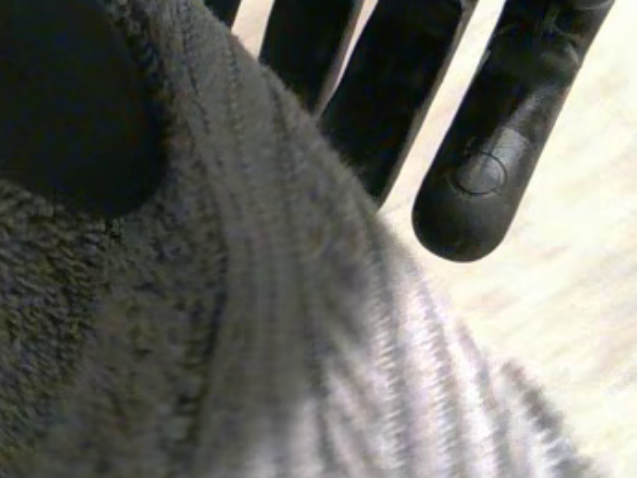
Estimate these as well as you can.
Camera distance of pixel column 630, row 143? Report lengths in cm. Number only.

52.9

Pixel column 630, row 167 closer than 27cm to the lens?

No.

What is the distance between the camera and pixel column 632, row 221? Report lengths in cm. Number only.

51.9

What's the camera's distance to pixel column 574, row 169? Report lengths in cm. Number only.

53.1

